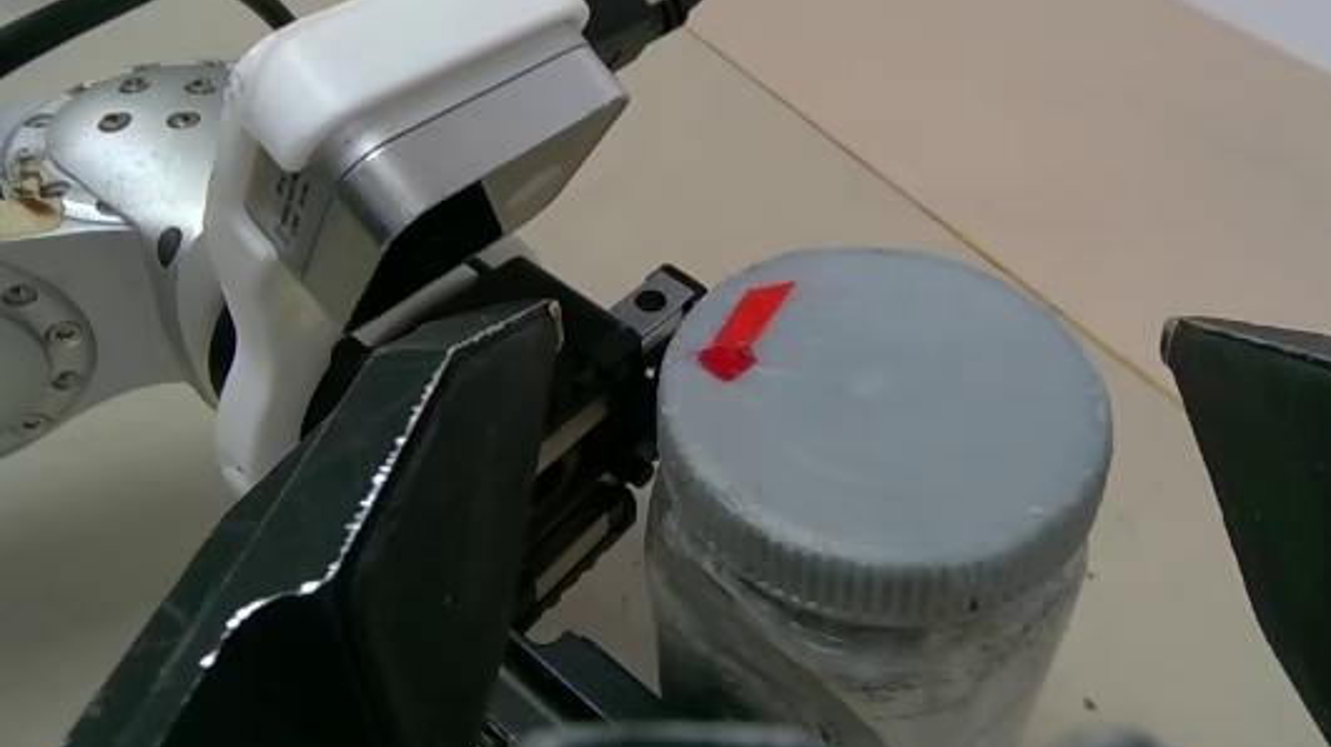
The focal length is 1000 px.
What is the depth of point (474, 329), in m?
0.085
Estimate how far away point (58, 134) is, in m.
0.175
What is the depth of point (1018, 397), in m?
0.105
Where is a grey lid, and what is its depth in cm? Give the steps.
Location: (898, 467)
Endpoints: (660, 437), (1109, 437)
Size in pixels = 1109 - 660 = 449 px
Real size ≈ 4.7 cm
Distance = focal length * real size / size in pixels = 1000 * 4.7 / 449 = 10.5 cm
